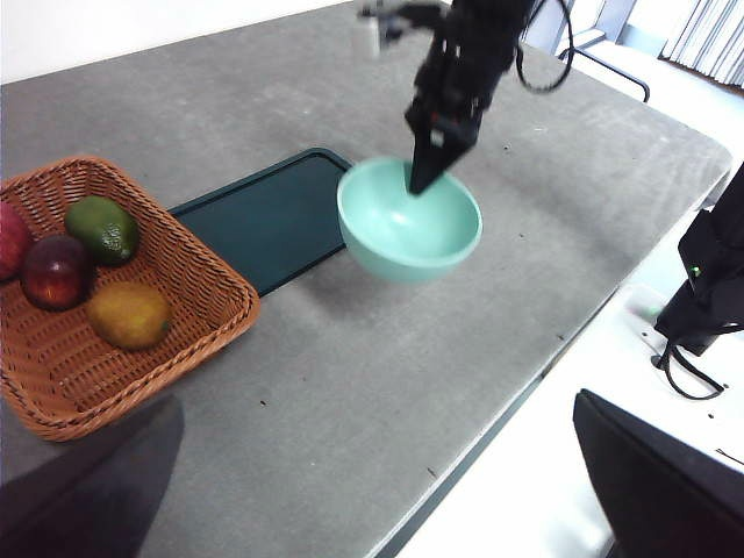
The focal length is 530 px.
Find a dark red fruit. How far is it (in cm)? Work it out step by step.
Pixel: (56, 271)
Edges: (46, 310), (68, 235)
Apparent span = √((68 − 46)² + (310 − 235)²) = 78 px
Physical span ≈ 6.9 cm
Depth = focal length × physical span ÷ apparent span = 530 × 6.9 ÷ 78 = 46.9 cm
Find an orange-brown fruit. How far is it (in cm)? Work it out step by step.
Pixel: (129, 315)
Edges: (90, 299), (166, 329)
Apparent span = √((166 − 90)² + (329 − 299)²) = 82 px
Physical span ≈ 6.7 cm
Depth = focal length × physical span ÷ apparent span = 530 × 6.7 ÷ 82 = 43.3 cm
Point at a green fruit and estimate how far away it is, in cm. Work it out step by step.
Pixel: (102, 228)
Edges: (79, 201), (130, 258)
Apparent span = √((130 − 79)² + (258 − 201)²) = 76 px
Physical span ≈ 7.3 cm
Depth = focal length × physical span ÷ apparent span = 530 × 7.3 ÷ 76 = 50.9 cm
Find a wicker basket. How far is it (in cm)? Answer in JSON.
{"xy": [176, 362], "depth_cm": 41.4}
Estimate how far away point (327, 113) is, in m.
0.81
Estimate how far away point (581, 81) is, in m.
1.01
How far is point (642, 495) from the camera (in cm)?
9.5
